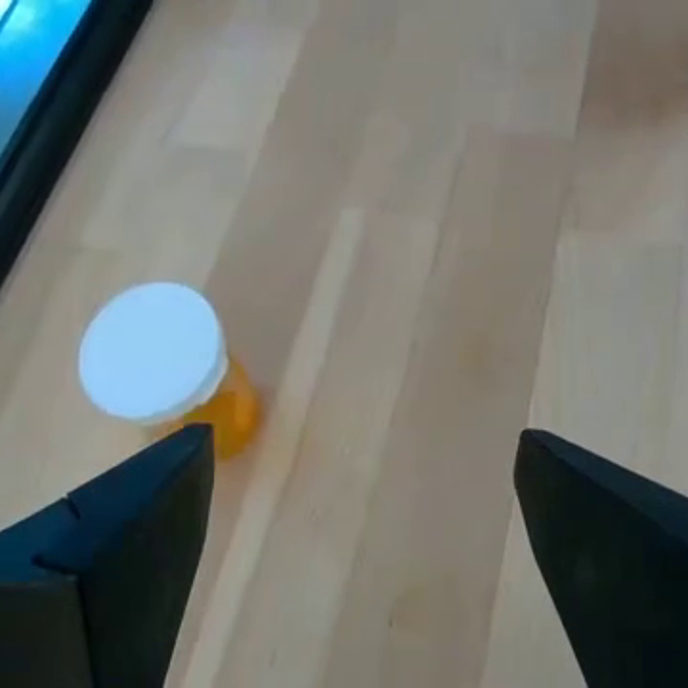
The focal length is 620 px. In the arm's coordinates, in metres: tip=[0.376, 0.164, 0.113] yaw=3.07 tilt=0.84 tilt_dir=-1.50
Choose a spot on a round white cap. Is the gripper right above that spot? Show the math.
Round white cap: pixel (150, 362)
Spot straight below the gripper: (397, 560)
Offset right in the picture ≈ -0.069 m
Offset up in the picture ≈ 0.049 m
Picture right, in the arm's axes = (cos(yaw), sin(yaw)) = (cos(3.07), sin(3.07)) = (-0.997, 0.072)
Picture up, in the arm's axes = (-sin(yaw), cos(yaw)) = (-0.072, -0.997)
Move = offset right × picture right + offset up × picture up = -0.069 × (-0.997, 0.072) + 0.049 × (-0.072, -0.997) = (0.065, -0.054) m
Goal = tip + move = (0.376, 0.164) + (0.065, -0.054) = (0.441, 0.110) m
Distance to move = √(0.065² + (-0.054)²) = 0.085 m
Lined up (within 0.02 m)? 0.085 ≥ 0.02, so no
